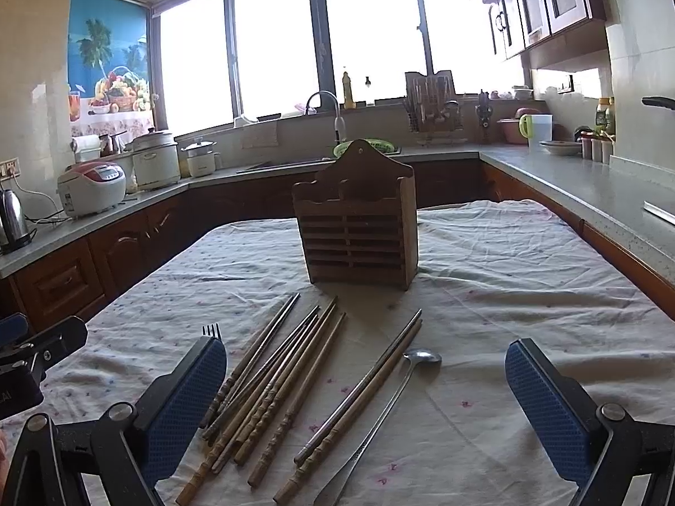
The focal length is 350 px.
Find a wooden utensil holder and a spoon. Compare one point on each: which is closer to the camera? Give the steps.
Wooden utensil holder: pixel (354, 213), depth ≈ 41.3 cm
Spoon: pixel (326, 499), depth ≈ 16.7 cm
Comparison: 16.7 < 41.3
Closer to the camera: spoon
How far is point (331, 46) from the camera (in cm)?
194.9
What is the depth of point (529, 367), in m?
0.090
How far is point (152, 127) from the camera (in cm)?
203.8
